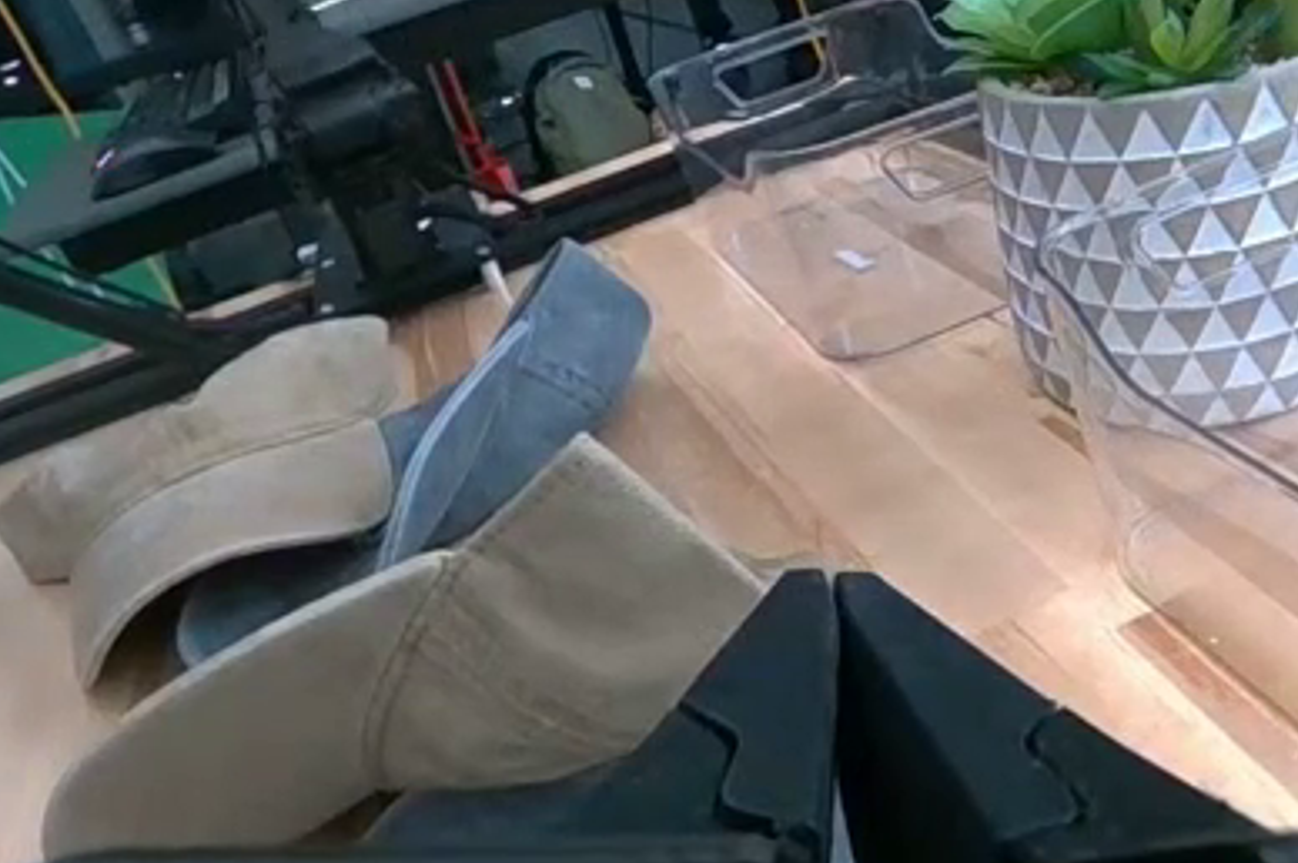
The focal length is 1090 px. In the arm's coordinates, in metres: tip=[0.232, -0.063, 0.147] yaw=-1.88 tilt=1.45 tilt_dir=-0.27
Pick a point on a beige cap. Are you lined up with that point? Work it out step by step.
Beige cap: at (490, 670)
Where the gripper would land if lowered vertically: below the picture
Gap right in the picture ≈ -0.092 m
Gap up in the picture ≈ 0.107 m
Picture right, in the arm's axes = (cos(yaw), sin(yaw)) = (cos(-1.88), sin(-1.88)) = (-0.304, -0.953)
Picture up, in the arm's axes = (-sin(yaw), cos(yaw)) = (0.953, -0.304)
Move = gap right × picture right + gap up × picture up = -0.092 × (-0.304, -0.953) + 0.107 × (0.953, -0.304) = (0.130, 0.055) m
Target = tip + move = (0.232, -0.063) + (0.130, 0.055) = (0.362, -0.008) m
Length of the move = √(0.130² + 0.055²) = 0.141 m
Lined up (within 0.02 m)? 0.141 ≥ 0.02, so no
